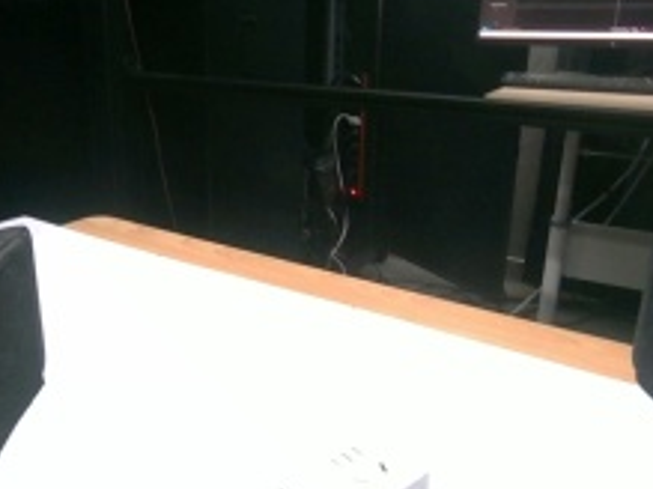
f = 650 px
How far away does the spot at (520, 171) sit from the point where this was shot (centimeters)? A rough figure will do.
215 centimeters

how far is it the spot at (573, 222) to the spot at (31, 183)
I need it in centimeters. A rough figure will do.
144 centimeters

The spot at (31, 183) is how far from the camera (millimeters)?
1471 millimeters

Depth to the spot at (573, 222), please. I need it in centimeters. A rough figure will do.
187 centimeters

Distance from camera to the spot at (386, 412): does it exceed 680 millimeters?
No

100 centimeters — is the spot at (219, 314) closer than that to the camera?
Yes

